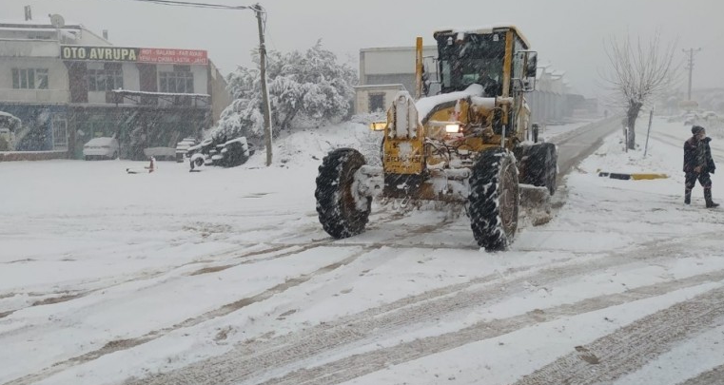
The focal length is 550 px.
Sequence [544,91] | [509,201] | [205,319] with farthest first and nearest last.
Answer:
[544,91] → [509,201] → [205,319]

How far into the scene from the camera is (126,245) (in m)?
6.97

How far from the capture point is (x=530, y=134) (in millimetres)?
10288

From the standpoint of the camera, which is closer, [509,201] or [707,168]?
[509,201]

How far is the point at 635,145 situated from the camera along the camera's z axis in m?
26.3

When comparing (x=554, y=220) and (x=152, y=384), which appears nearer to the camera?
(x=152, y=384)

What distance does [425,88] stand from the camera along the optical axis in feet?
28.0

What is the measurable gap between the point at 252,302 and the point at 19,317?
1.78 m

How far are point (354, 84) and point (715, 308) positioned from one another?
1527 inches

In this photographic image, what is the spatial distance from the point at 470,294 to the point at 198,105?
33505mm

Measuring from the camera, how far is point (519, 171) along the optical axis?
8.81m

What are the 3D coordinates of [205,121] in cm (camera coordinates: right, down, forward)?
(-1039, -475, 3642)

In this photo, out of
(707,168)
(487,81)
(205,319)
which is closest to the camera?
(205,319)

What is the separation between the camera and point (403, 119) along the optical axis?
20.7ft

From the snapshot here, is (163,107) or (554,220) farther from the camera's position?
(163,107)

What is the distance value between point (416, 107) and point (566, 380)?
3.86 metres

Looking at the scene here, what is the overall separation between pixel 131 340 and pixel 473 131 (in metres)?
5.28

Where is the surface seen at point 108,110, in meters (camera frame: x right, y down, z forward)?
(-16.65, -5.38, 35.94)

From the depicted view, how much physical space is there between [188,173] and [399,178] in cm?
1526

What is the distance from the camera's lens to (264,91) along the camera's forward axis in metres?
21.8

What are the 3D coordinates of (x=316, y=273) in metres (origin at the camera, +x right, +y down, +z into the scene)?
(-0.46, 0.81, 5.48)

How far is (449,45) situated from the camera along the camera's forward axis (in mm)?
8233

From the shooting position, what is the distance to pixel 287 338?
3809 mm
